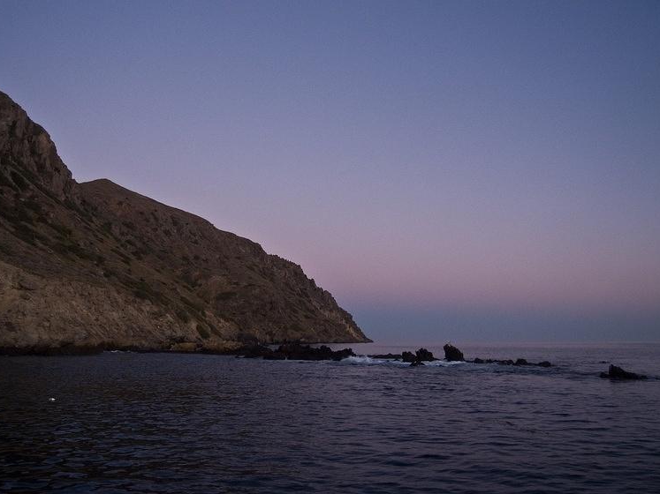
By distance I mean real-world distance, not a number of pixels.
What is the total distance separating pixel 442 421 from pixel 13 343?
2313 inches

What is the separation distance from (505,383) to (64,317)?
2418 inches

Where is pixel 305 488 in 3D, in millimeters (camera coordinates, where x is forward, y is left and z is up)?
(15479, 733, -7134)

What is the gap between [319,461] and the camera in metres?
18.8

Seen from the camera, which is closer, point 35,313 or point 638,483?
point 638,483

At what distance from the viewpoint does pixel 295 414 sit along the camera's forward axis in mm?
30072

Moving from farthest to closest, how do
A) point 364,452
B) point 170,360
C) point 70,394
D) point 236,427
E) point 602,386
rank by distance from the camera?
1. point 170,360
2. point 602,386
3. point 70,394
4. point 236,427
5. point 364,452

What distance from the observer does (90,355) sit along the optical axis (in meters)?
71.1

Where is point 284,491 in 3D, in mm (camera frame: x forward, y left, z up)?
(15005, 1318, -7023)

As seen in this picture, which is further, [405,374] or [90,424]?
[405,374]

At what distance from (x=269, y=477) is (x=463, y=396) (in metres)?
26.8

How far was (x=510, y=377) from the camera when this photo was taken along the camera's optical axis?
188ft

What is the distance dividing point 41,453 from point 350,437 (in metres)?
12.3

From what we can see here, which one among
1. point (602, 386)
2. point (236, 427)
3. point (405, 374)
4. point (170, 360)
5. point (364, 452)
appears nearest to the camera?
point (364, 452)

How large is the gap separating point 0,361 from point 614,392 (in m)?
58.5

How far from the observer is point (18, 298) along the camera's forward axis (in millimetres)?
68764

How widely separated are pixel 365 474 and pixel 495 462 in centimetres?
528

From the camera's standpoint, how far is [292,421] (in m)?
27.6

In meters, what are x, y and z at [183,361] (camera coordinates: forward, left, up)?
(73.45, 20.65, -16.12)

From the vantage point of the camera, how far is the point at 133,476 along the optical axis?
16092 millimetres

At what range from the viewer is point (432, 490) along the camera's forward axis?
15.5 metres

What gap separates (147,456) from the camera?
18.7 m

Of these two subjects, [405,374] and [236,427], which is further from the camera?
[405,374]
